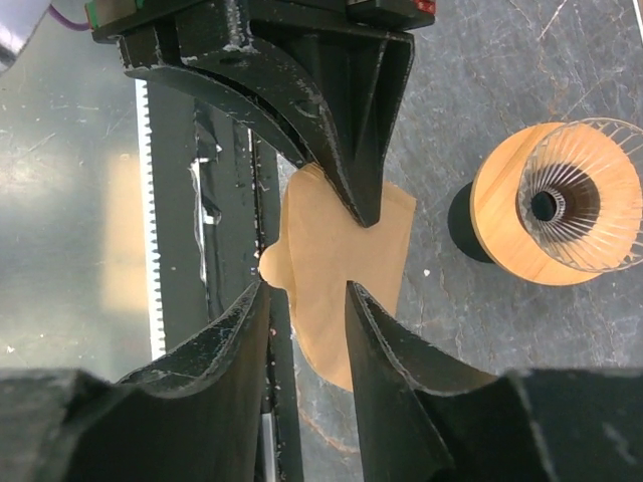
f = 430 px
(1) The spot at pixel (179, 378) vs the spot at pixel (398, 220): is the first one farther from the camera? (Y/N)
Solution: N
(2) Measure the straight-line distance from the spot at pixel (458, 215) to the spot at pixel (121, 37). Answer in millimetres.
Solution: 382
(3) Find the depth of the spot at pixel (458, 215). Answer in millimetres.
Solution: 445
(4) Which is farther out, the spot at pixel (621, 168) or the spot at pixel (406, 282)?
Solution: spot at pixel (406, 282)
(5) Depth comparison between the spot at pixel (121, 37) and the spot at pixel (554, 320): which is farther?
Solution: spot at pixel (554, 320)
